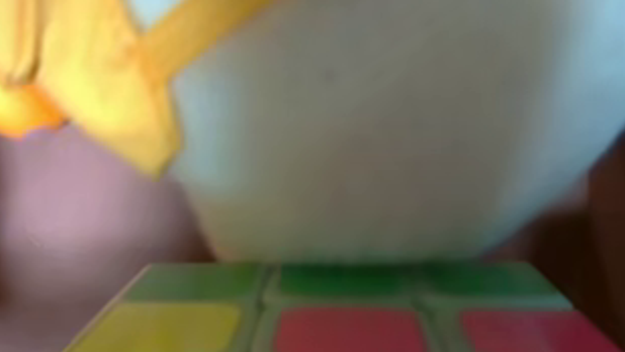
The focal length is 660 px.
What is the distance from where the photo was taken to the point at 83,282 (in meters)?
0.153

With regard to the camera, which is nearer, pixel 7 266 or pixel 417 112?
pixel 417 112

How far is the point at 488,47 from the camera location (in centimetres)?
7.3

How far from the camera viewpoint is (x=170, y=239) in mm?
148

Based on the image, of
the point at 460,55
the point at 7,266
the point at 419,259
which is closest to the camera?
the point at 460,55

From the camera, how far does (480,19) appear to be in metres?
0.071

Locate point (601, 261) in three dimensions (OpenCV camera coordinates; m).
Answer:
(0.061, 0.018, 0.133)

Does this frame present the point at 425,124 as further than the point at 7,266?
No

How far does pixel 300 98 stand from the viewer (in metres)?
0.077

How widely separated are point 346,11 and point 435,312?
40 millimetres

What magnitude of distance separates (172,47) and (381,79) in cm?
2.4

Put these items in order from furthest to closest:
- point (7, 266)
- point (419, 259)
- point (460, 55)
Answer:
point (7, 266), point (419, 259), point (460, 55)

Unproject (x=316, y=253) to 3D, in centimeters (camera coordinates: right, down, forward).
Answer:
(0.1, 1.2, 9.7)

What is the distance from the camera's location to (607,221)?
0.129 m

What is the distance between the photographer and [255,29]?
7.4 cm

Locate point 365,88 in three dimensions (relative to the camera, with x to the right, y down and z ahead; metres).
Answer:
(0.006, -0.010, 0.076)

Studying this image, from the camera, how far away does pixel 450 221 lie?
0.090 metres

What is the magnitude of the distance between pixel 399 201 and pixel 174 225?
73mm

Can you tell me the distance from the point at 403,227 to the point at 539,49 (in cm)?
3.1

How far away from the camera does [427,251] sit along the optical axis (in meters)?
0.095

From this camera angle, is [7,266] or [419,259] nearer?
[419,259]

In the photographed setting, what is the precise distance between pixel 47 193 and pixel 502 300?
4.06 inches
